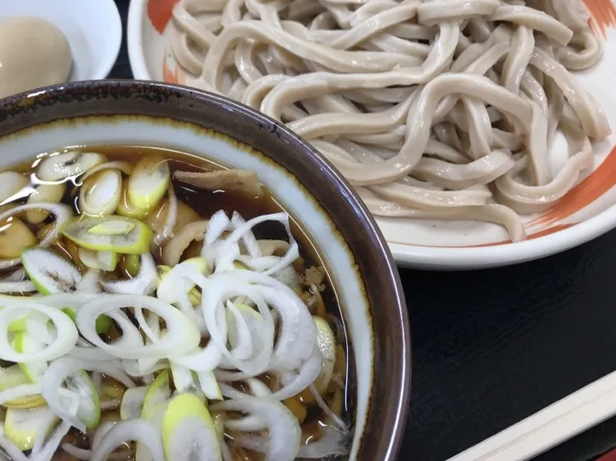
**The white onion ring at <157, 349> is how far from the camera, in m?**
About 0.236m.

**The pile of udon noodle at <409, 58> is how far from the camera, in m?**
About 0.353m.

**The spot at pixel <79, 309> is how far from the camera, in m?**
About 0.240m.

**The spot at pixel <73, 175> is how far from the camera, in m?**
About 0.276m.

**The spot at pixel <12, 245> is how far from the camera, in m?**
About 0.264m.

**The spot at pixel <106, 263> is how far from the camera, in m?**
About 0.256m.

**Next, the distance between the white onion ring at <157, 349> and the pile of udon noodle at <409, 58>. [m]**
They're about 0.178m apart.

